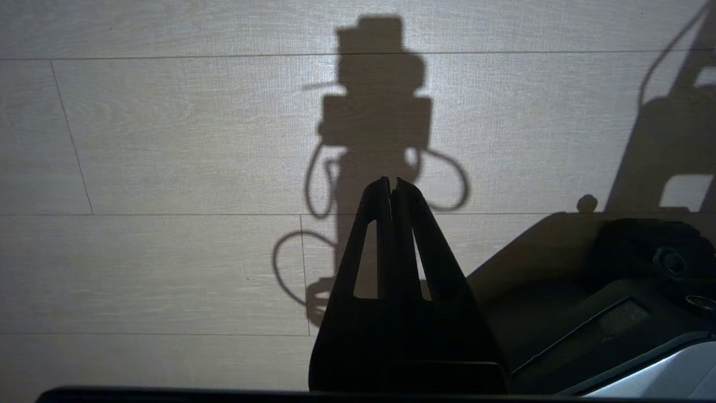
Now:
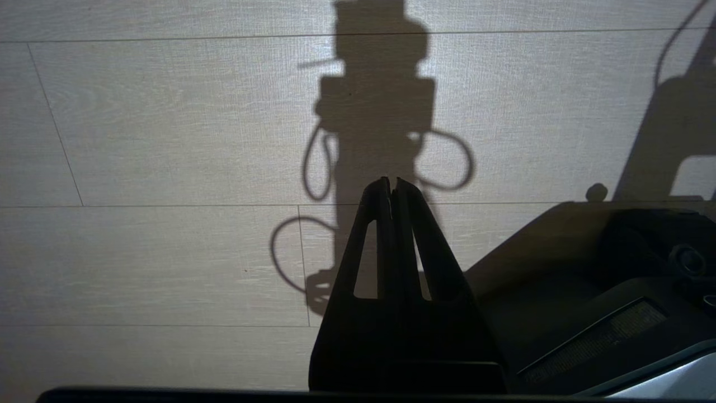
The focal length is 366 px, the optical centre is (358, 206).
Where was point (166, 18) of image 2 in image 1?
[180, 38]
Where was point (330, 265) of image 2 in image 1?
[330, 274]
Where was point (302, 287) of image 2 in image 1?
[302, 298]
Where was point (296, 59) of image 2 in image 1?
[301, 76]
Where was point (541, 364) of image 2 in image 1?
[534, 364]
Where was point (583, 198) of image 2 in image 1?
[574, 209]
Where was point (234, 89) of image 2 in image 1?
[241, 103]
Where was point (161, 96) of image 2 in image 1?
[173, 110]
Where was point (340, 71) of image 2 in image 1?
[342, 91]
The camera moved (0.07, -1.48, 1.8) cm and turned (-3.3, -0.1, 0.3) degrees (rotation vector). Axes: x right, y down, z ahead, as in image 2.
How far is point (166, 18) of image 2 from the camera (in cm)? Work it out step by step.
Match in image 1: (180, 38)
Lens distortion: small
Without the rotation = (180, 38) rotated by (3.3, 0.1, -0.3) degrees = (175, 13)
Disparity in x = 175 - 166 = 9 px, too small to triangulate
Estimated depth: about 38.3 cm
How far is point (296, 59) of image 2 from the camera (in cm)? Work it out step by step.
Match in image 1: (301, 76)
Lens distortion: small
Without the rotation = (301, 76) rotated by (3.3, 0.1, -0.3) degrees = (300, 52)
Disparity in y = 52 - 59 = -7 px, too small to triangulate
Estimated depth: about 39.6 cm
